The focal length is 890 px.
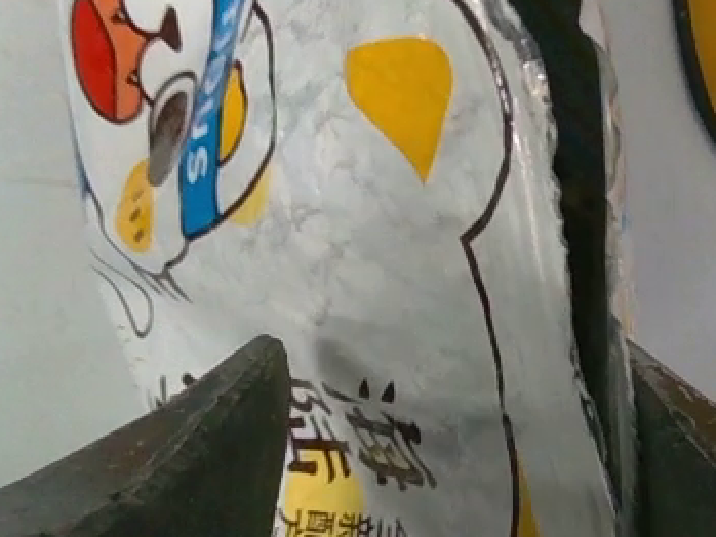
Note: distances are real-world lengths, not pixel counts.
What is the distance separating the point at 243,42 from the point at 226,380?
0.08m

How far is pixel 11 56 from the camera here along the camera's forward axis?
1.141ft

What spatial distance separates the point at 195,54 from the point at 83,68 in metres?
0.04

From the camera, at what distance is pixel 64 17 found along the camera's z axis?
0.735 feet

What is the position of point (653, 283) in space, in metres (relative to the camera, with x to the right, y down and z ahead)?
(0.159, 0.008, 0.462)

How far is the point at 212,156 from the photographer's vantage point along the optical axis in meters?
0.19

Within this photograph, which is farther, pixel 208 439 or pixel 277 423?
pixel 277 423

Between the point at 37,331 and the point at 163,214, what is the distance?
164 millimetres

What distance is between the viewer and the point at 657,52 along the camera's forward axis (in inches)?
18.42

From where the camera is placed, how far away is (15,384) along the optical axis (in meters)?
0.34

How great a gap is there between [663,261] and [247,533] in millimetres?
391

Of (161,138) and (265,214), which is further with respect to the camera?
(161,138)

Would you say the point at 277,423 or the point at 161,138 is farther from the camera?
the point at 161,138

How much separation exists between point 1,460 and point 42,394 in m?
0.03

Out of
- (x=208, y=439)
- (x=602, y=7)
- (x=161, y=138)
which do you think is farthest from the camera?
(x=602, y=7)

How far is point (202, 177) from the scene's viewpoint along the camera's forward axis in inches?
7.57

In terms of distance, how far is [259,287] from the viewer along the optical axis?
0.592ft

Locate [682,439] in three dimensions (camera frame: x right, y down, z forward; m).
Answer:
(0.035, 0.019, 0.094)

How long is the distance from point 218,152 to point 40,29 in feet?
0.66

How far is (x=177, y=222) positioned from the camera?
0.20 meters

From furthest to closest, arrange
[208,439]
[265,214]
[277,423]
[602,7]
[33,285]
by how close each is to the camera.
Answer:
[602,7] > [33,285] > [265,214] > [277,423] > [208,439]

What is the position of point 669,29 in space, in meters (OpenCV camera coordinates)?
(0.173, -0.132, 0.472)

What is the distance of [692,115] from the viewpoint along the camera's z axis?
1.563ft
